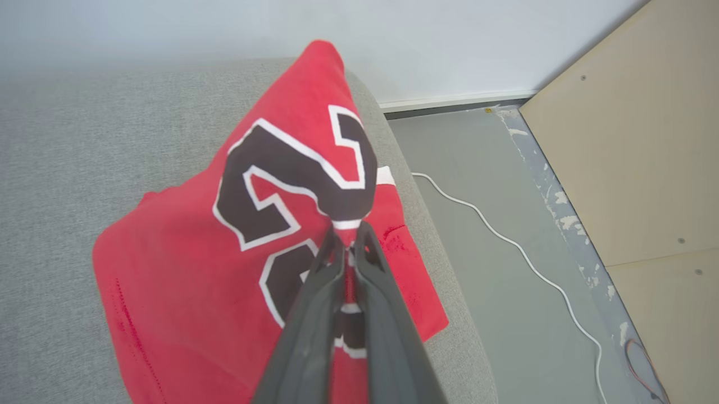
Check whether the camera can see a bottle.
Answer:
no
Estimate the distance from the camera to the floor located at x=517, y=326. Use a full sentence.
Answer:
The floor located at x=517, y=326 is at a depth of 63.9 centimetres.
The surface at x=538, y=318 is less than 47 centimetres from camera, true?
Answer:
no
